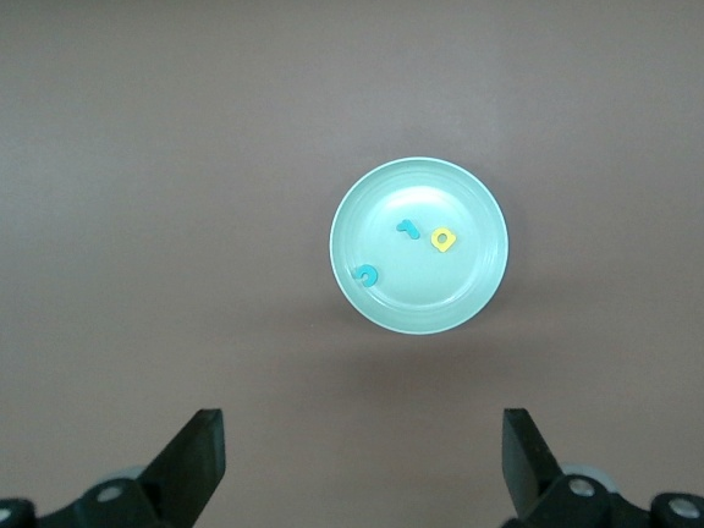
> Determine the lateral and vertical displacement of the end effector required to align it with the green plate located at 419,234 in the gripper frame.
Right by 0.038 metres / up by 0.036 metres
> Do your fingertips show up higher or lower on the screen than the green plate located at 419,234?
Lower
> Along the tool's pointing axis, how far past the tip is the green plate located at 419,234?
0.380 metres
